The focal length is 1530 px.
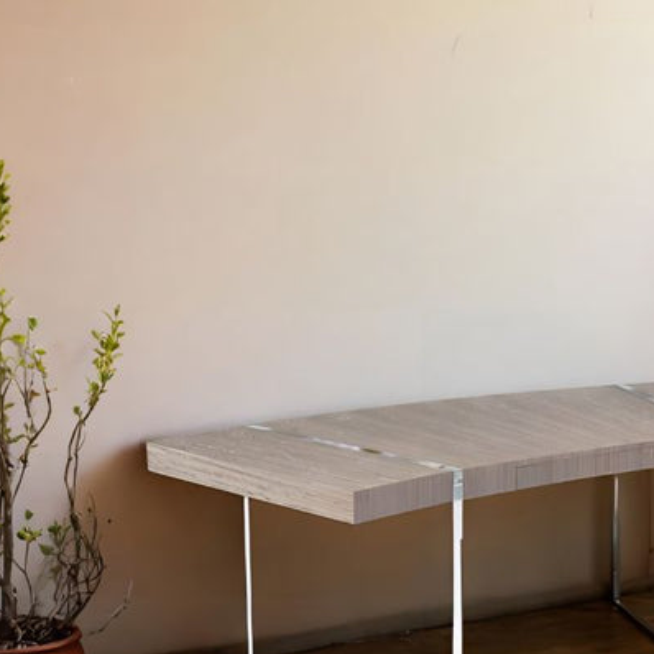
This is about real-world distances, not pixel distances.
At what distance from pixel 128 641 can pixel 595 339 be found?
145cm

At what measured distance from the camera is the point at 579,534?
3.99 meters

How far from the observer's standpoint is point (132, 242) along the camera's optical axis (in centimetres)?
331

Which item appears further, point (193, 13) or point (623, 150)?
point (623, 150)

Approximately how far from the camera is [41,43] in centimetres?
319

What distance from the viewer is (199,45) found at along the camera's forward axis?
3.35 metres

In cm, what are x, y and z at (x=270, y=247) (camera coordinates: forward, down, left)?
(347, -18, 13)

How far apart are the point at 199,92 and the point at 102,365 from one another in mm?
646

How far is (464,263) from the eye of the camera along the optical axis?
12.3 feet

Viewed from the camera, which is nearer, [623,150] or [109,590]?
[109,590]

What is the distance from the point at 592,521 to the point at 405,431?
899 mm

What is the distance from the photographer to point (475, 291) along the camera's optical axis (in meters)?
3.76

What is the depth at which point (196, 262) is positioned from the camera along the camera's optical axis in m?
3.39

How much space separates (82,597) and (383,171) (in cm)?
120

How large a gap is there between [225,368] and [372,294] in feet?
1.36

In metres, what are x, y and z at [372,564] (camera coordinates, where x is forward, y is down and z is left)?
(3.68, 0.58, -0.11)

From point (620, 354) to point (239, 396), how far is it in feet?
3.67

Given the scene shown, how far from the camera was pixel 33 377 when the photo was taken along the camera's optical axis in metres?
3.24

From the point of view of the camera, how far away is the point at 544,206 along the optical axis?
12.6 feet

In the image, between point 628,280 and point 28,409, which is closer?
point 28,409

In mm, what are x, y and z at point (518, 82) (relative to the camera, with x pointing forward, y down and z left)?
(3776, -601, -472)
